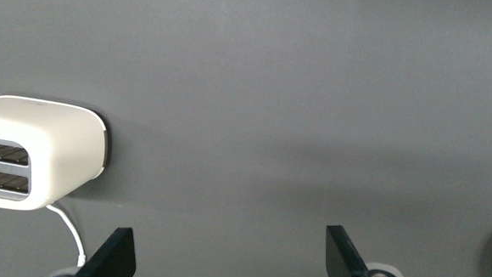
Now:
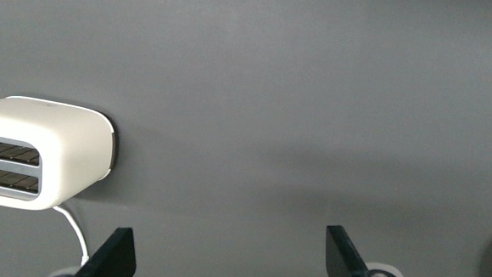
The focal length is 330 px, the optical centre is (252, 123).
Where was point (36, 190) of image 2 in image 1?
[26, 190]
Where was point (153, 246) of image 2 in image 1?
[149, 244]
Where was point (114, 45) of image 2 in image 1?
[103, 41]
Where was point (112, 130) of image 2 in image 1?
[104, 128]
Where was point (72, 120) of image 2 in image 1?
[62, 118]
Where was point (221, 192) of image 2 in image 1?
[216, 188]
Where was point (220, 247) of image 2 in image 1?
[216, 244]
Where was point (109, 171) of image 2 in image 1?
[103, 169]
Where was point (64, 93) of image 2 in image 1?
[54, 91]
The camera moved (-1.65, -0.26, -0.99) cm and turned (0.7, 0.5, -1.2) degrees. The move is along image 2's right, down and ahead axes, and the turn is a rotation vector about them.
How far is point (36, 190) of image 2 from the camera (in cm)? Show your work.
Match in image 1: (26, 190)
Lens distortion: small
With the camera's turn undone = (26, 190) rotated by (-0.7, -0.5, 1.2) degrees = (20, 190)
Disparity in x = 20 - 36 = -16 px
Pixels from centre = 20 - 252 = -232 px
Depth = (focal length · move right - pixels from centre · move ahead) / disparity = (330 · (-1.65) - (-232) · (-0.99)) / (-16) = (-544.5 - 229.68) / (-16) = -774.18 / (-16) = 48.4 cm
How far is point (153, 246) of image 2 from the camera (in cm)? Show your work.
Match in image 1: (149, 244)
Lens distortion: small
With the camera's turn undone = (149, 244) rotated by (-0.7, -0.5, 1.2) degrees = (143, 247)
Disparity in x = 143 - 153 = -10 px
Pixels from centre = 143 - 252 = -109 px
Depth = (focal length · move right - pixels from centre · move ahead) / disparity = (330 · (-1.65) - (-109) · (-0.99)) / (-10) = (-544.5 - 107.91) / (-10) = -652.41 / (-10) = 65.2 cm
